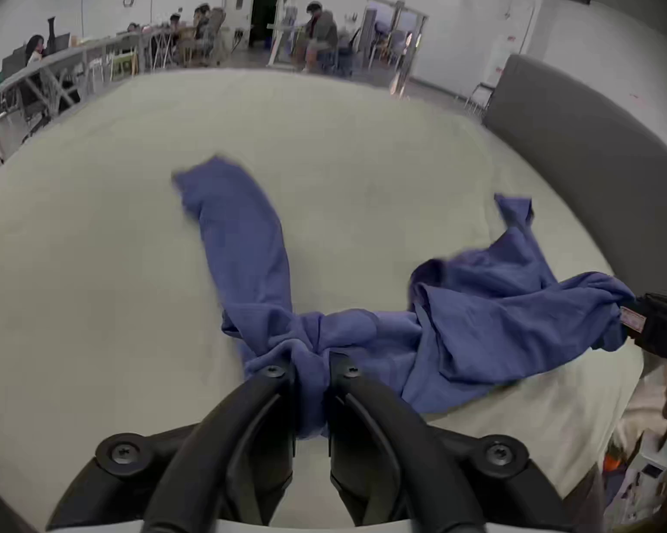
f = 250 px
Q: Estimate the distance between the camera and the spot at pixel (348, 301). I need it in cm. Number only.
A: 23.3
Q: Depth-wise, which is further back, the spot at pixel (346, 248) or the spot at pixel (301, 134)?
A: spot at pixel (301, 134)
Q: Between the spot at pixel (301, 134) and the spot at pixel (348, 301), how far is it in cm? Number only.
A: 36.1
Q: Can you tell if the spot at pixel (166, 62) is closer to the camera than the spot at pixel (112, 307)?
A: No
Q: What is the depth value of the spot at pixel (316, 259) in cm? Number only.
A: 25.5
